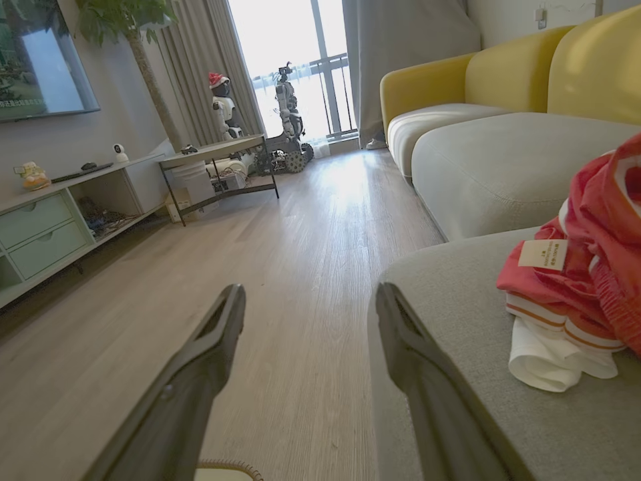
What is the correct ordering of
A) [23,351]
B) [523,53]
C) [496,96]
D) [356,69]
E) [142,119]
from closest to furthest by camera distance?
[23,351]
[523,53]
[496,96]
[142,119]
[356,69]

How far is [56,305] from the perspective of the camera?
150.0cm

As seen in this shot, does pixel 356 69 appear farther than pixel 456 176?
Yes

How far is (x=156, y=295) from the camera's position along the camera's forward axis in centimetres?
136.7

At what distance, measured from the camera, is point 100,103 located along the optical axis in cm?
230.8

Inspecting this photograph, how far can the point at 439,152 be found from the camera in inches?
46.33

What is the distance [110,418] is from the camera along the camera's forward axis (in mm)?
784

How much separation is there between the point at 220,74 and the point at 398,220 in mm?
2653

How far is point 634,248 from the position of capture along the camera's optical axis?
208mm

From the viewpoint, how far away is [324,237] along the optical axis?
60.64 inches

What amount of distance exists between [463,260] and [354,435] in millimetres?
403

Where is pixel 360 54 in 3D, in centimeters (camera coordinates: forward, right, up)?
(313.9, 37.6, 177.0)

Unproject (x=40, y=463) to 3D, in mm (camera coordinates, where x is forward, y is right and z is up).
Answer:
(696, -630, -504)

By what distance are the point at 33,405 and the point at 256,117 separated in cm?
317.3

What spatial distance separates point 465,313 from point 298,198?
1.991 metres

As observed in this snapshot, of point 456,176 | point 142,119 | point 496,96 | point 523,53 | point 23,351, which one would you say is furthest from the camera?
point 142,119

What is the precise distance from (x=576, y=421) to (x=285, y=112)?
3.282 m

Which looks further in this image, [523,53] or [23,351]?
[523,53]

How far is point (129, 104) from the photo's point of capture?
259.7 cm

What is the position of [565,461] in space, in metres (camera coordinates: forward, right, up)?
(0.204, 0.151, -0.137)

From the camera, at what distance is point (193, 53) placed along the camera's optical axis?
3.232 m

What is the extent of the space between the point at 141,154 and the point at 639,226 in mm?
3055
